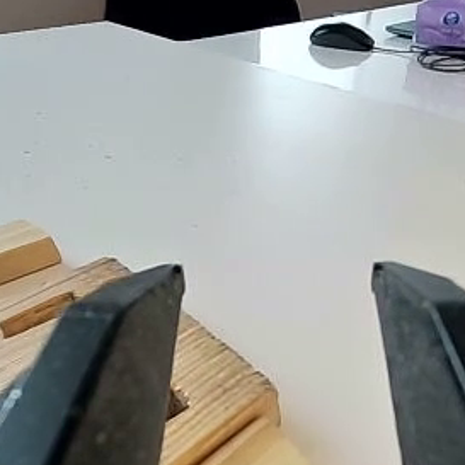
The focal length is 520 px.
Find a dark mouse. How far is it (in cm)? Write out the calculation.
Pixel: (334, 34)
Edge pixels: (312, 33), (373, 39)
Size in the image = sqrt((373 - 312)^2 + (39 - 33)^2) = 61 px
Physical size: about 9.5 cm
Distance = focal length * physical size / size in the image = 520 * 9.5 / 61 = 81.0 cm
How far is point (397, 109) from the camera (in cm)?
56.2
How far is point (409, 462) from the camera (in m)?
0.081
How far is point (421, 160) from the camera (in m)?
0.451
